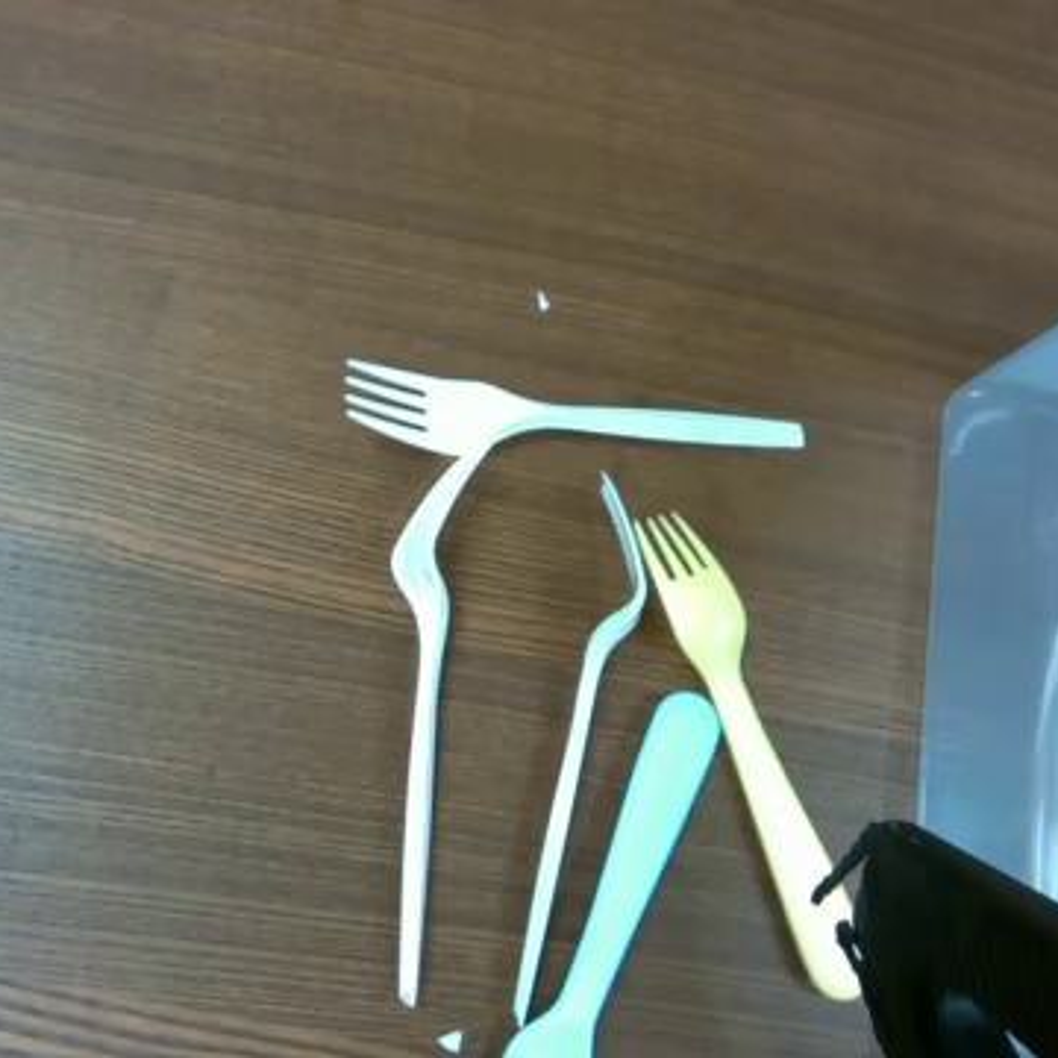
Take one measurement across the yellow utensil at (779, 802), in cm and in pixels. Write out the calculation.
True size ≈ 16.0 cm
Edge pixels: (667, 517), (857, 999)
Size in the image = √((857 − 667)² + (999 − 517)²) = 518 px
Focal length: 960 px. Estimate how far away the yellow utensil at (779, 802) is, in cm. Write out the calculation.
Distance = focal length × true size / size in the image = 960 × 16.0 / 518 = 29.7 cm
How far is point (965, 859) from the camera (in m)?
0.08
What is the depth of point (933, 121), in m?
0.39
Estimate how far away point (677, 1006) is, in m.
0.28
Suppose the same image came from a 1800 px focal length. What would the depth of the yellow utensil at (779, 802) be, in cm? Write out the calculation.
Distance = focal length × true size / size in the image = 1800 × 16.0 / 518 = 55.6 cm
